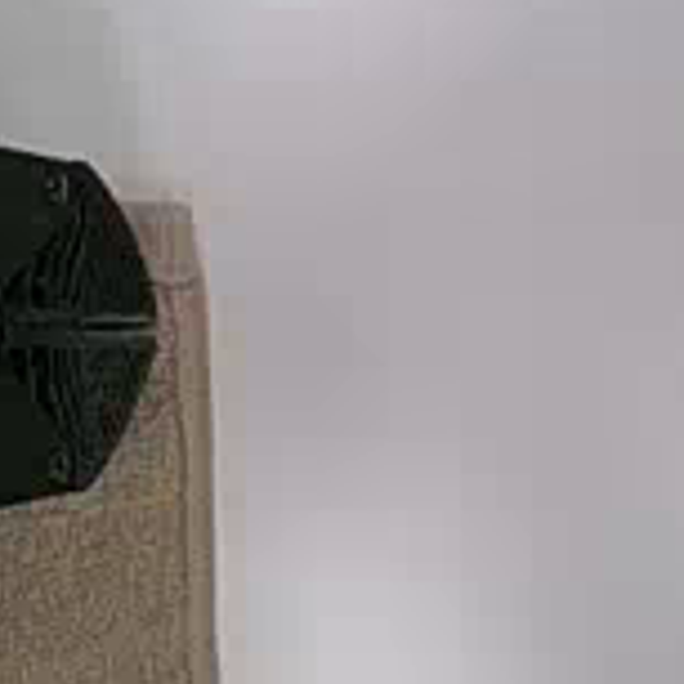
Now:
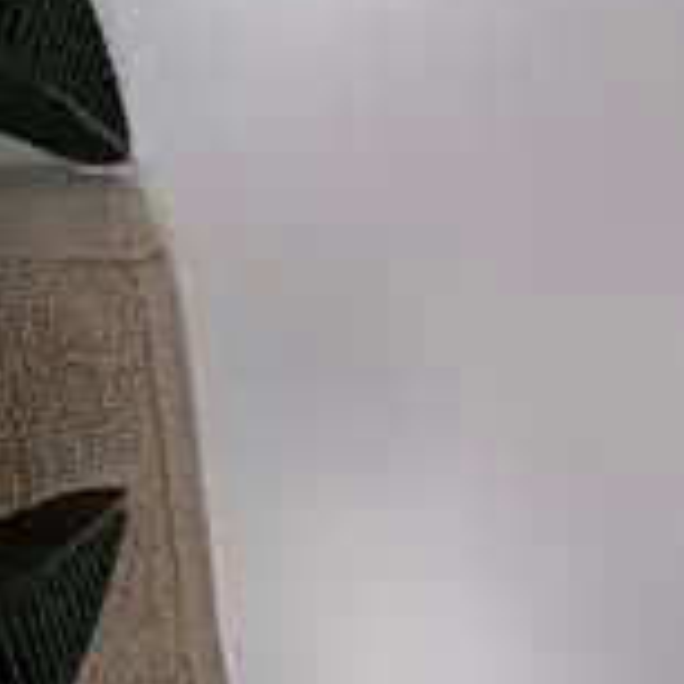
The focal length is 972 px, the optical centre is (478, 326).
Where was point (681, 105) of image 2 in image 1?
[681, 159]
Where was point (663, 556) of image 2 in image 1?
[633, 586]
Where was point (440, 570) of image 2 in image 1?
[422, 581]
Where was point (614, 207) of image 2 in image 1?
[611, 251]
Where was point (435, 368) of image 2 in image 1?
[433, 391]
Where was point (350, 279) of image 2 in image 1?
[362, 301]
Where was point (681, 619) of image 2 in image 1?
[645, 647]
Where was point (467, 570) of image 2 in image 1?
[447, 584]
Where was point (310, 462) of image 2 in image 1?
[310, 470]
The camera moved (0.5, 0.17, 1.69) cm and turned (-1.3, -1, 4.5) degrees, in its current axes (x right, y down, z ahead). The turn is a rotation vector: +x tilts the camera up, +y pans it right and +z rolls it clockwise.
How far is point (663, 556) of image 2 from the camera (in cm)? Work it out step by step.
Same point in image 1: (633, 586)
Lens distortion: small
Without the rotation = (633, 586) rotated by (1.3, 1, -4.5) degrees = (669, 550)
Disparity in x = 669 - 663 = 6 px, too small to triangulate
Depth ≈ 35.9 cm
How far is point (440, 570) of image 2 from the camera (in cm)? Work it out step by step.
Same point in image 1: (422, 581)
Lens distortion: small
Without the rotation = (422, 581) rotated by (1.3, 1, -4.5) degrees = (458, 560)
Disparity in x = 458 - 440 = 18 px
Pixels from centre = 458 - 478 = -20 px
Depth = (focal length * move right - pixels from centre * move ahead) / disparity = (972 * 0.5 - (-20) * 1.69) / 18 = (486 - (-33.8)) / 18 = 519.8 / 18 = 28.9 cm
